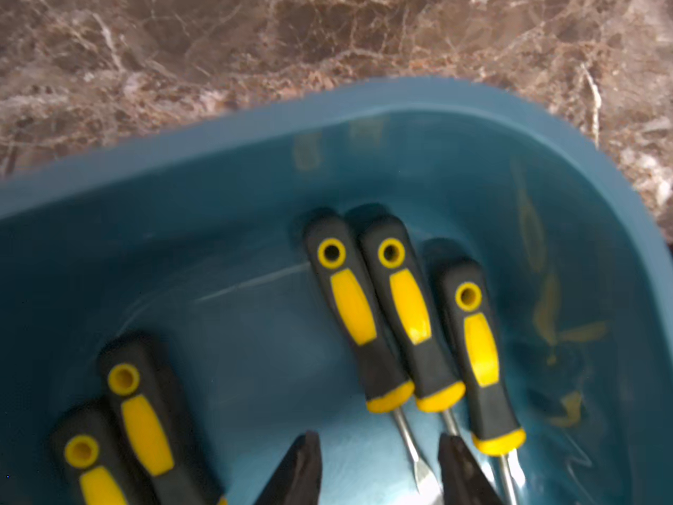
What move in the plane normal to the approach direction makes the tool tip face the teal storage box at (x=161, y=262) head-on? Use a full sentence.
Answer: In the wrist camera view, aligning the jaws with the teal storage box takes a move of 2.7 in to the left and 1.4 in up.
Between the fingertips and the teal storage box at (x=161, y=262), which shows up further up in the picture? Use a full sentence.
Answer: The teal storage box at (x=161, y=262) is further up in the picture.
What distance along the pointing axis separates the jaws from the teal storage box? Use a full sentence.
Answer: The remaining forward travel before the fingers are even with the teal storage box is 1.4 in.
